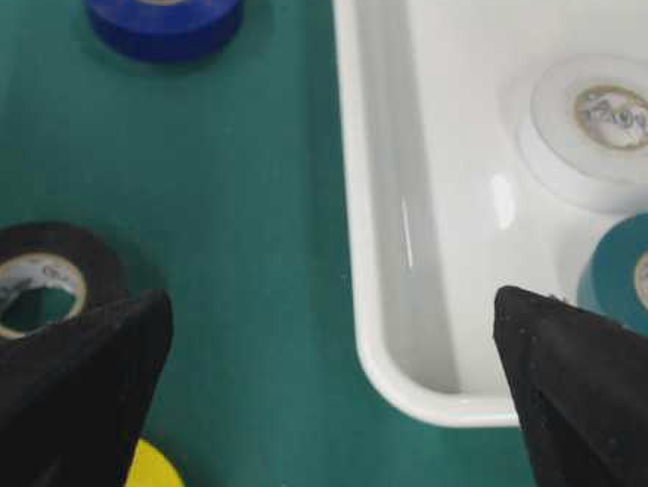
<question>the point at x=194, y=136 further than 30 inches from cam
True or false?</question>
<answer>false</answer>
<question>How far is the point at x=9, y=117 located from the point at x=78, y=478?</question>
<answer>12.6 inches</answer>
<question>Which of the two, the point at x=501, y=443 or the point at x=93, y=197, is further from the camera?</question>
<answer>the point at x=93, y=197</answer>
<question>Out of the point at x=9, y=117 and the point at x=78, y=478, which one is the farther away?</question>
<answer>the point at x=9, y=117</answer>
